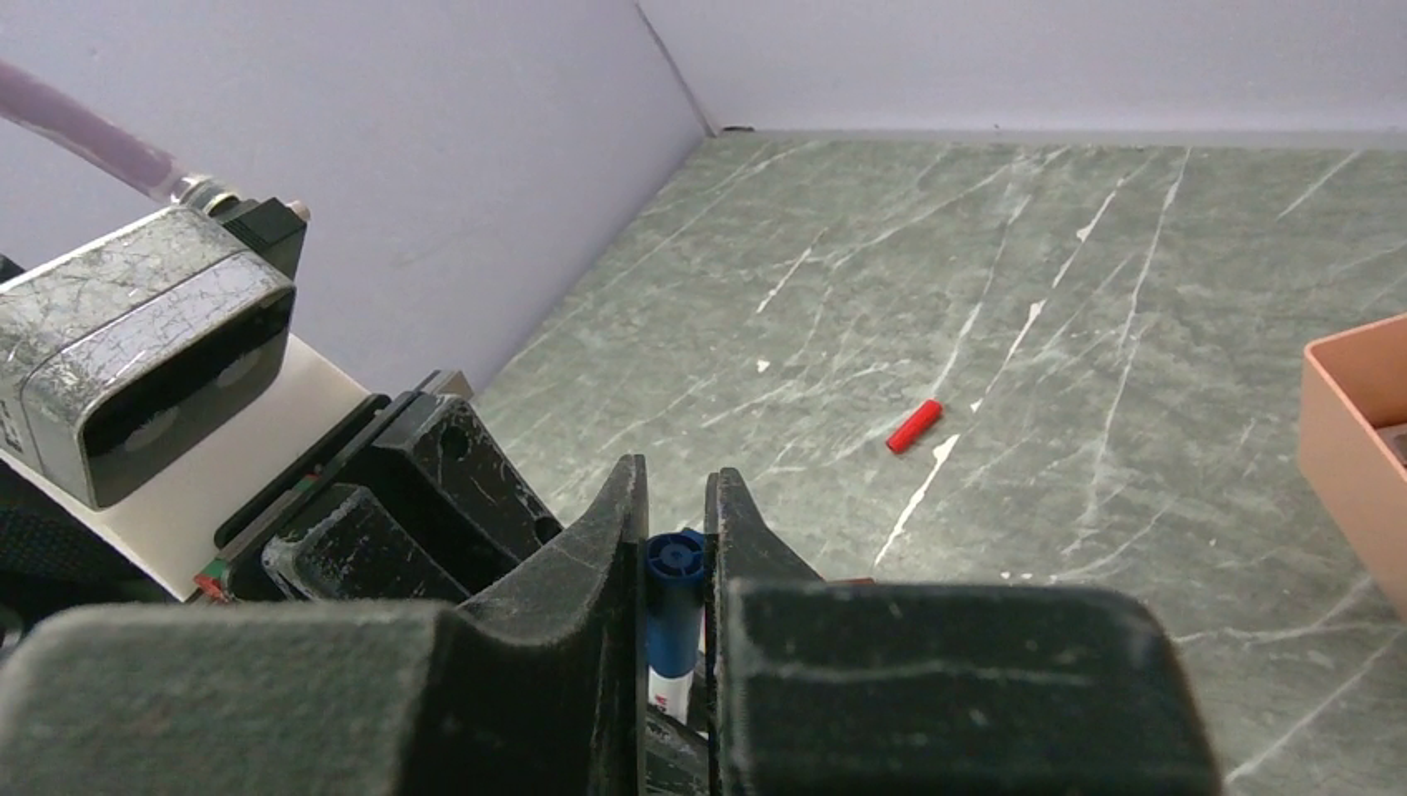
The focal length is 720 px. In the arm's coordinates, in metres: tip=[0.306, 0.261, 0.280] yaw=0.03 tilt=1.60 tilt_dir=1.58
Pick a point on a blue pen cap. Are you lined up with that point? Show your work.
Blue pen cap: pixel (676, 567)
Spot straight below the gripper: (991, 793)
Gap right in the image ≈ 0.000 m
Gap up in the image ≈ -0.021 m, after correcting for the viewing angle (in raw pixels, the point is above the landing spot)
Image right, in the arm's axes = (cos(yaw), sin(yaw)) = (cos(0.03), sin(0.03)) = (1.000, 0.030)
Image up, in the arm's axes = (-sin(yaw), cos(yaw)) = (-0.030, 1.000)
Move = gap right × image right + gap up × image up = 0.000 × (1.000, 0.030) + (-0.021) × (-0.030, 1.000) = (0.001, -0.021) m
Target = tip + move = (0.306, 0.261) + (0.001, -0.021) = (0.307, 0.240) m
Length of the move = √(0.001² + (-0.021)²) = 0.021 m
Lined up (within 0.02 m)? 0.021 ≥ 0.02, so no
